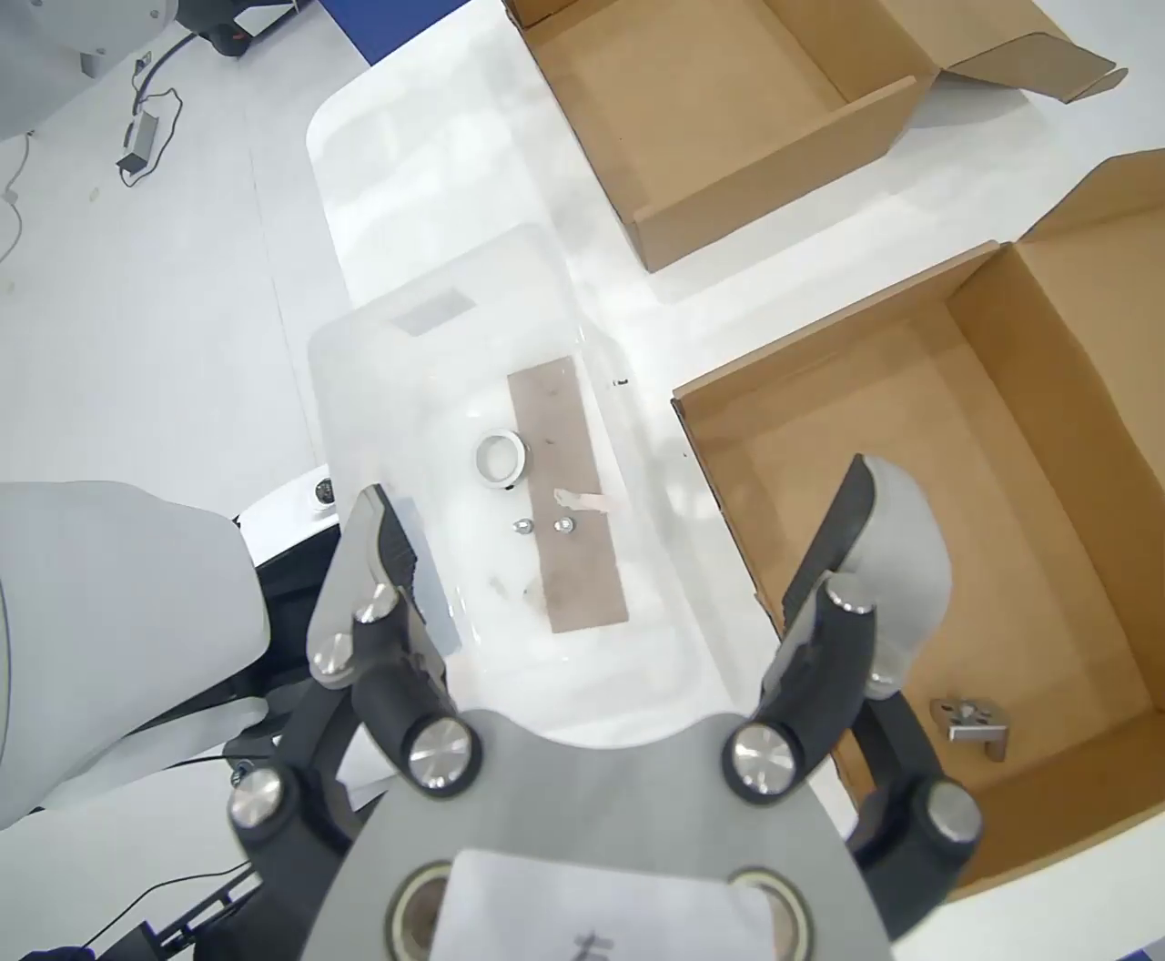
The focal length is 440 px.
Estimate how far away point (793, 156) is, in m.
0.289
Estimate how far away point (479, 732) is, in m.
0.062
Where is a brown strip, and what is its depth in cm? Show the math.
Location: (580, 575)
Endpoints: (534, 366), (591, 627)
Apparent size = √((591 − 534)² + (627 − 366)²) = 267 px
True size ≈ 21.6 cm
Distance = focal length × true size / apparent size = 440 × 21.6 / 267 = 35.6 cm
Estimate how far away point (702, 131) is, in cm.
36.3
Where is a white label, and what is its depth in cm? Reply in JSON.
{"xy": [503, 909], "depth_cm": 4.3}
